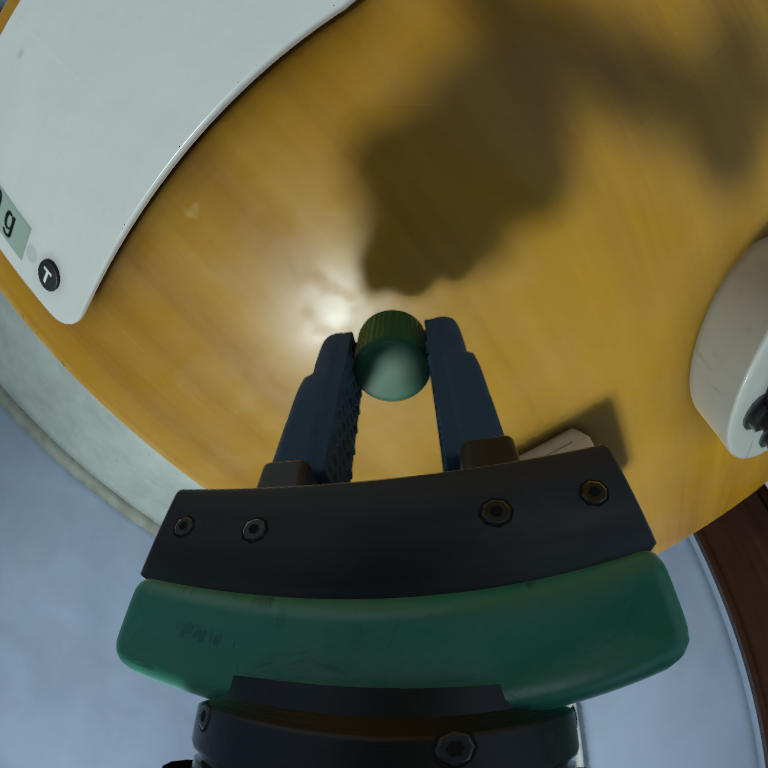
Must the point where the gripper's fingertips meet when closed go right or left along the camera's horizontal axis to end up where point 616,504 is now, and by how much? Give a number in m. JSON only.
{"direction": "right", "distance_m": 0.029}

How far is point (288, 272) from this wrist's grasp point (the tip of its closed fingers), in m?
0.060

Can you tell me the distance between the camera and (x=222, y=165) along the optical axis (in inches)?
4.49

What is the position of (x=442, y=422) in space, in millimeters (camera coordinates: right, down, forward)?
(12, 8, 72)

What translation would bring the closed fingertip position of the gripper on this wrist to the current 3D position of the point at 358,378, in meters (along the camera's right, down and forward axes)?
(-0.011, 0.011, -0.012)

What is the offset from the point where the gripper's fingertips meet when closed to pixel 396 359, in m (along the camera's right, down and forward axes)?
(0.001, 0.005, -0.016)

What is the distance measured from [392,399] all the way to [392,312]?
0.093 ft

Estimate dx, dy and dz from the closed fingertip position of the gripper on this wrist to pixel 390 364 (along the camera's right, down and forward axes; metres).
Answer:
(-0.001, 0.007, -0.015)

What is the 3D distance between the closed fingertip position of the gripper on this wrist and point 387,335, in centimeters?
1.9

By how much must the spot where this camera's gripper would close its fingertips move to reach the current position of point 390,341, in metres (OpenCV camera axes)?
(-0.001, 0.000, -0.020)

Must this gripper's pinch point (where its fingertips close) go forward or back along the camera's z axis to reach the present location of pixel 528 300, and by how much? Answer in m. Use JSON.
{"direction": "forward", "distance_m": 0.026}

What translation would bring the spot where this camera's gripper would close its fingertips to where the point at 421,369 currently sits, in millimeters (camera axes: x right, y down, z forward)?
(8, 8, -14)

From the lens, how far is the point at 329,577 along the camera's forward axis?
0.040 m

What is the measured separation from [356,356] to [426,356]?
2.1cm

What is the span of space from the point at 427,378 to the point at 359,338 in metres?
0.026

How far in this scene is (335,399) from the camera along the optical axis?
86 mm

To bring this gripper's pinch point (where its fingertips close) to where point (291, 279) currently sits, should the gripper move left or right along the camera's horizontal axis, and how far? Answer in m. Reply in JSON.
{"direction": "left", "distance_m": 0.043}

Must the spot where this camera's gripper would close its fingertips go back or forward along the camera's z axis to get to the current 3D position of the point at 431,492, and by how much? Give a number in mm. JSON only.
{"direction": "back", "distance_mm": 72}

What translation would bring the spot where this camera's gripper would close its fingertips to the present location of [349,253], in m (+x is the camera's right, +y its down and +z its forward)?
(-0.017, -0.041, 0.017)

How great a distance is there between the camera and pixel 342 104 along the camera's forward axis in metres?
0.102
